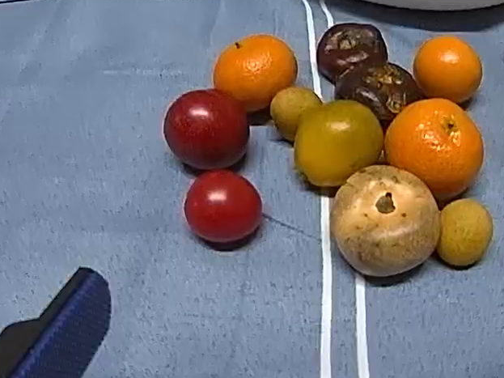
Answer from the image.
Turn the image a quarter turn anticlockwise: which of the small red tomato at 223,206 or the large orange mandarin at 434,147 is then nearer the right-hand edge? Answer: The small red tomato
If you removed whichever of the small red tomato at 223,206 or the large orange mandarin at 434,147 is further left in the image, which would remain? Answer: The large orange mandarin
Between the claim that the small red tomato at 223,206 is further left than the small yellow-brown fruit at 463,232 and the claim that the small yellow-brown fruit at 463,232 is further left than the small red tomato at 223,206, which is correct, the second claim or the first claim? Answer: The first claim
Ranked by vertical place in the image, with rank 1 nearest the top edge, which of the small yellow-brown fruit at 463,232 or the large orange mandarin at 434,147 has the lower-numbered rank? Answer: The large orange mandarin
